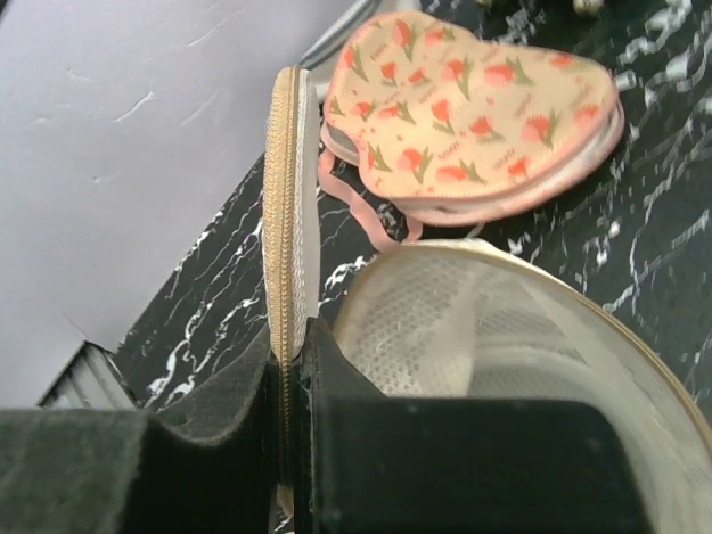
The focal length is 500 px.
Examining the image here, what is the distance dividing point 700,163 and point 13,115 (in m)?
0.596

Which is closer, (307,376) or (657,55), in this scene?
(307,376)

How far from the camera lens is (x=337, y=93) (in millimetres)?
526

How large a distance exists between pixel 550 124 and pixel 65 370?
600 mm

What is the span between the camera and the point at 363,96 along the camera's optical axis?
51.7cm

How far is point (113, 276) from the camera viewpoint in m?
0.595

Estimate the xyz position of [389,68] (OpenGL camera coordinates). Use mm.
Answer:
(34, 209, -525)

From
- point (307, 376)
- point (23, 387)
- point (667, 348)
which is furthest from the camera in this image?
point (23, 387)

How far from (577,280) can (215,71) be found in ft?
1.629

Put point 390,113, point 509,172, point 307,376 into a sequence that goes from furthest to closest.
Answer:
point 390,113
point 509,172
point 307,376

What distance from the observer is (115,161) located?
559 millimetres

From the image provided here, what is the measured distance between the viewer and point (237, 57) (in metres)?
0.621

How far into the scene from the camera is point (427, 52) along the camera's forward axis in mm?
504

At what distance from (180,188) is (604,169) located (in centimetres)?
47.9

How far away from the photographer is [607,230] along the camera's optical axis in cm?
33.0

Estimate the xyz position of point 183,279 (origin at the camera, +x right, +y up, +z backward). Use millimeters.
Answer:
(-204, -15, -571)

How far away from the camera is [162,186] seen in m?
0.603

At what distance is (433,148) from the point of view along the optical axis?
0.420m

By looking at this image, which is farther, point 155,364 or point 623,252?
point 155,364

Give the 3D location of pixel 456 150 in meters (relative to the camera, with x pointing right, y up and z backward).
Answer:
(0.081, 0.095, -0.410)

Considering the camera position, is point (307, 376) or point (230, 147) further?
point (230, 147)

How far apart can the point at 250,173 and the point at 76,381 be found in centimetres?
33.5

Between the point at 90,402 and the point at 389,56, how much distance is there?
1.667 feet
